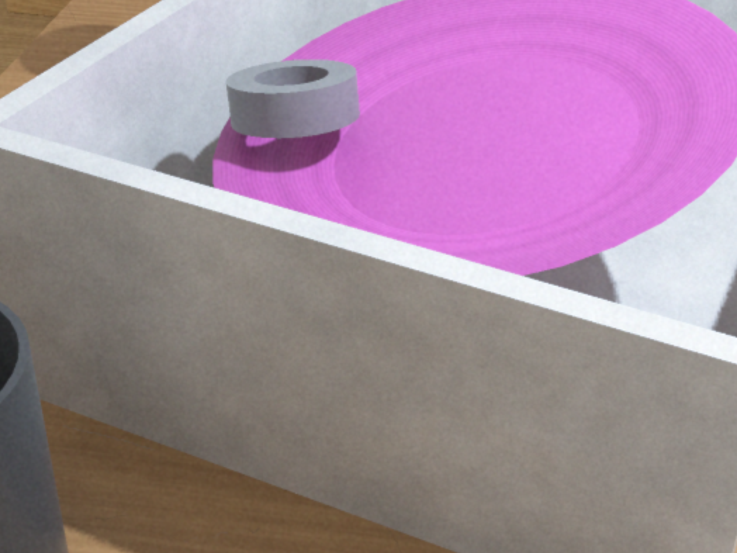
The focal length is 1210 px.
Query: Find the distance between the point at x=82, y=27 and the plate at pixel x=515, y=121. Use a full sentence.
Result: As the crow flies, the point at x=82, y=27 to the plate at pixel x=515, y=121 is 39.2 centimetres.
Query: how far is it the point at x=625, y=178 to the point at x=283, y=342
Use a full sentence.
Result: Measured point to point, the point at x=625, y=178 and the point at x=283, y=342 are 14.8 centimetres apart.
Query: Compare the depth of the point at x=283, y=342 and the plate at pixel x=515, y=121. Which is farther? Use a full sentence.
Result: When the point at x=283, y=342 and the plate at pixel x=515, y=121 are compared by camera distance, the farther is the plate at pixel x=515, y=121.
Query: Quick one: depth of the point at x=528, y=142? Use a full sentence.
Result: Relative to the camera, the point at x=528, y=142 sits at a depth of 50.0 centimetres.
